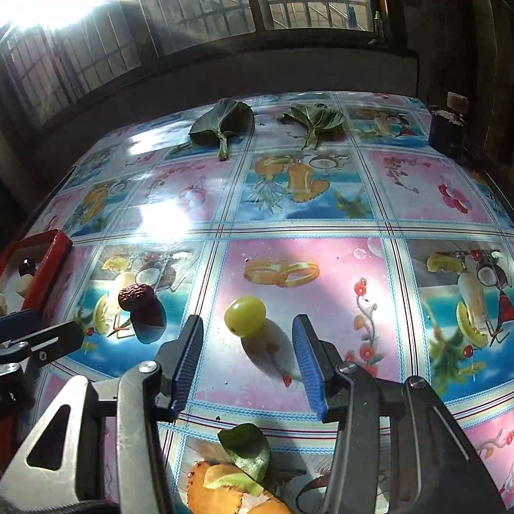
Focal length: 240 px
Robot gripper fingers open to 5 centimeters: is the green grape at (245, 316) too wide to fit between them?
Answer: No
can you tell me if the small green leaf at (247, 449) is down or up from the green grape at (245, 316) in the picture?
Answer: down
